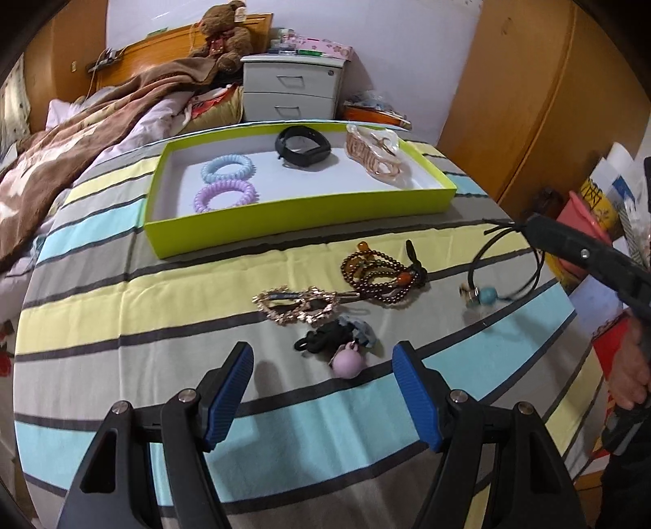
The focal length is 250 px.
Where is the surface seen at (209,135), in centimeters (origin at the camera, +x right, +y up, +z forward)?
(-12.4, 15.8, 22.1)

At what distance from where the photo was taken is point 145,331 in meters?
0.124

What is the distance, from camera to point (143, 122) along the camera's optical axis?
429mm

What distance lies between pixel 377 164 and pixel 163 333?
24.1 cm

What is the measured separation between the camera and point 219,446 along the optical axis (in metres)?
0.097

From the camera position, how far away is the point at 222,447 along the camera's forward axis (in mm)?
97

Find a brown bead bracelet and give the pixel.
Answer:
(383, 277)

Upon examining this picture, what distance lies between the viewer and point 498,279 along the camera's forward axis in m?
0.195

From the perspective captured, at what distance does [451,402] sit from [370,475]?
67 mm

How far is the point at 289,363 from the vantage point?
0.427ft

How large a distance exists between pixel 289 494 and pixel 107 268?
19.8 centimetres

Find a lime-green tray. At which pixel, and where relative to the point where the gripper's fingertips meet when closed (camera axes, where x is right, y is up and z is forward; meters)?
(301, 220), offset (-0.015, 0.078, 0.049)

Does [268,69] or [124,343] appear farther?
[268,69]

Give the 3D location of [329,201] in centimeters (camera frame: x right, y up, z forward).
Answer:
(0.5, 5.6, 17.2)

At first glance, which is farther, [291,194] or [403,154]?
[403,154]

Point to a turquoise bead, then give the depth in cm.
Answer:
(488,296), 13.9 cm

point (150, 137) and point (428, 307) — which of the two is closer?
point (428, 307)

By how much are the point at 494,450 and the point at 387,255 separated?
0.532 feet

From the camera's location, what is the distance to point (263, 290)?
0.155 m

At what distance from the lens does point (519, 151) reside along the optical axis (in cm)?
50.6

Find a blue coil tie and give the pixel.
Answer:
(228,167)

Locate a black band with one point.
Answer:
(303, 149)

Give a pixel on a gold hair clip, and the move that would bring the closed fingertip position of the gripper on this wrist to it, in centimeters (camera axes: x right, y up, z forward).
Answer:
(297, 303), offset (-1.5, 2.0, 2.1)
